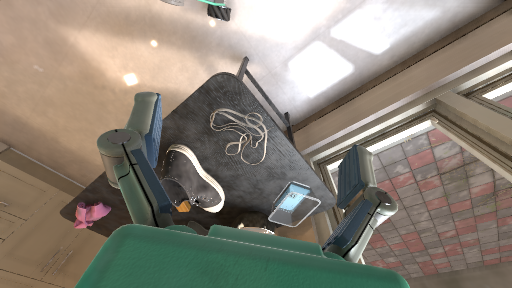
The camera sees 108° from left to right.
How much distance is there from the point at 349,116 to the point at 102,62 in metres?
1.47

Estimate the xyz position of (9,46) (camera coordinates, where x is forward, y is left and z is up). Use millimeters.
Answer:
(1083, 1427, 564)

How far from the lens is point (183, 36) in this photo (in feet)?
3.32

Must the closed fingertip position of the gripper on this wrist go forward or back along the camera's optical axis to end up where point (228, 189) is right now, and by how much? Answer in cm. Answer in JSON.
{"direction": "forward", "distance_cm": 51.8}

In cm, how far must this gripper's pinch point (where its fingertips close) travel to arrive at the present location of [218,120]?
37.5

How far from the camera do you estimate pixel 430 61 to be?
91.8 cm

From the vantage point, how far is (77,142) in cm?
149.2

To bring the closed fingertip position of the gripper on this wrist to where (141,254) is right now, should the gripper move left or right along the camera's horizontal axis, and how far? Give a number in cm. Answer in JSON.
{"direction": "left", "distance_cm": 2.4}

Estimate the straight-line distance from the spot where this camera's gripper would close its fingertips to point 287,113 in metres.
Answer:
1.14

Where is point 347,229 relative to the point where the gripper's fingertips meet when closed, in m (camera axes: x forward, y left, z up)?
(-0.055, -0.033, -0.039)

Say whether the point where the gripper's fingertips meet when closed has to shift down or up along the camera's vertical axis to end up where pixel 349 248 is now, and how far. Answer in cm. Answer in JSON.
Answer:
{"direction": "down", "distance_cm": 4.5}

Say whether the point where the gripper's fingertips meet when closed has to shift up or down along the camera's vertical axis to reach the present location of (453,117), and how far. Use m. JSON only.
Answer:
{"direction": "up", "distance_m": 0.097}

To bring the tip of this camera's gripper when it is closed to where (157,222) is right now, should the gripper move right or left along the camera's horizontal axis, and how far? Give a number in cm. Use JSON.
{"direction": "left", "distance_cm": 3.4}

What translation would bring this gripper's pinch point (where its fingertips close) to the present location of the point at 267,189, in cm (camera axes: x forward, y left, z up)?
(50.9, -3.7, -16.1)

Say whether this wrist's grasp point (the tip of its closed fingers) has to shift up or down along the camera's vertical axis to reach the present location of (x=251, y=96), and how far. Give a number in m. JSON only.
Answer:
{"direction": "up", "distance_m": 0.105}

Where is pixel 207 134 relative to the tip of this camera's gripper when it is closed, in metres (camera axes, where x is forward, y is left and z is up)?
(0.385, 0.135, 0.019)

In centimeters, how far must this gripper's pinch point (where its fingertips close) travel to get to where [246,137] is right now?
38.6

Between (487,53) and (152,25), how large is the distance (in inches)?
59.84

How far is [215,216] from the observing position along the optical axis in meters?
0.75

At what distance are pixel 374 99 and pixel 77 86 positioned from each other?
1.80 m
